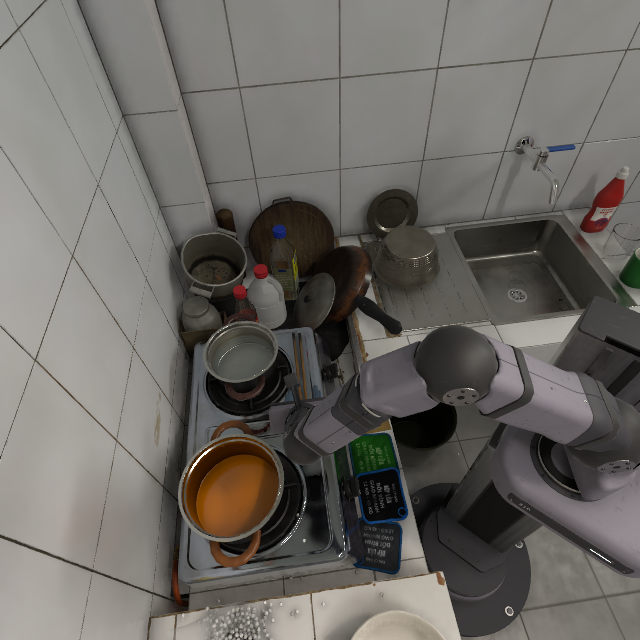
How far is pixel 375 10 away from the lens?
95.5 centimetres

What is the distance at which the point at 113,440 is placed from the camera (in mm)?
729

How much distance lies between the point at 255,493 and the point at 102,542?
31.5 cm

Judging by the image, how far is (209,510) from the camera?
34.56 inches

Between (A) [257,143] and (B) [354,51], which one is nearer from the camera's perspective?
(B) [354,51]

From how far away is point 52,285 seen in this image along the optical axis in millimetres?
604

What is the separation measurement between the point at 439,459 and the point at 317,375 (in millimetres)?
915

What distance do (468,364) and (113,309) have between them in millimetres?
649

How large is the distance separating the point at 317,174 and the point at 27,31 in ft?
2.493

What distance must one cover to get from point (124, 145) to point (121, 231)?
0.748 ft

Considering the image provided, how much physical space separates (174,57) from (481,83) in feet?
2.529

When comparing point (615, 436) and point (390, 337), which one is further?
point (390, 337)

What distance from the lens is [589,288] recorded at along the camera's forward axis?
1.327 metres

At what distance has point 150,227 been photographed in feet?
3.507

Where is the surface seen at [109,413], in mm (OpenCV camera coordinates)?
(-361, 161, 727)

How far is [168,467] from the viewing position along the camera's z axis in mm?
982

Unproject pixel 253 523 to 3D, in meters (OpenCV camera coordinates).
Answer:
(-0.135, 0.413, 0.859)

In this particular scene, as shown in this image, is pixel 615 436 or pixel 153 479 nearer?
pixel 615 436

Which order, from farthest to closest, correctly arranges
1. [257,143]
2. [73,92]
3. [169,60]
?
1. [257,143]
2. [169,60]
3. [73,92]

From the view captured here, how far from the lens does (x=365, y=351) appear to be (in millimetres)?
1140

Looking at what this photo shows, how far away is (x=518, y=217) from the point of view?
1.469m

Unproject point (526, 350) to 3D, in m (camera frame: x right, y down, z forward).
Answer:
(0.558, 0.082, 1.144)

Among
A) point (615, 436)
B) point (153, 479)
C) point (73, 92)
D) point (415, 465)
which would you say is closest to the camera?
point (615, 436)
